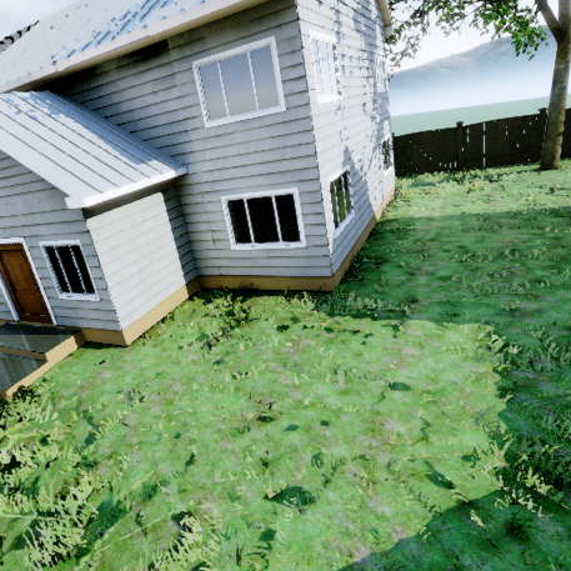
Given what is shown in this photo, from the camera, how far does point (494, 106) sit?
55.4 meters

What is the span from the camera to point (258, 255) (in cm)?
984

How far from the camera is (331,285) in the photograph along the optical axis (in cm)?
950

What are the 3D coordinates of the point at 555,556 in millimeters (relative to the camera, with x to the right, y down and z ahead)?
(2339, 2371, 3990)

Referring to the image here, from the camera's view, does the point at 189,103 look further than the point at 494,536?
Yes

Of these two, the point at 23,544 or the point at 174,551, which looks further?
the point at 23,544

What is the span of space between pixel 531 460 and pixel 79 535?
207 inches

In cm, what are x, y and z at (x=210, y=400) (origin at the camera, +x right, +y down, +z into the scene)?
(-126, 186, 655)

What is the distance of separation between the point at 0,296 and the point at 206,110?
715 centimetres

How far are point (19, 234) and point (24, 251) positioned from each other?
0.46m

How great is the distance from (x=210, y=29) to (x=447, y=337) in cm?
758

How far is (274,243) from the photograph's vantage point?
9570 mm

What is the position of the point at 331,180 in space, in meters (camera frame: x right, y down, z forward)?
(1.01, -2.45, 9.27)

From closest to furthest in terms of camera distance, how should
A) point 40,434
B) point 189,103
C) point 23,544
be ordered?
point 23,544 → point 40,434 → point 189,103

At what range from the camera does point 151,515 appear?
4816 mm

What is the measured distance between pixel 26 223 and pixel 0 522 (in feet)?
18.7

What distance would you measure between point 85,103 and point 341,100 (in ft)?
21.9

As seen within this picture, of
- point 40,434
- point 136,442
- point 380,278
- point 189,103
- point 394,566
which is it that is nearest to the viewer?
point 394,566

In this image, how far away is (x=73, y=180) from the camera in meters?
7.05

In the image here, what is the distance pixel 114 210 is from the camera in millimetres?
8033

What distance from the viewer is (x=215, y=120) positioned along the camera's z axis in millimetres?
8736

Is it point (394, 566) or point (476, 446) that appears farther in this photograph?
point (476, 446)

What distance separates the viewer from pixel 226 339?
8303 mm
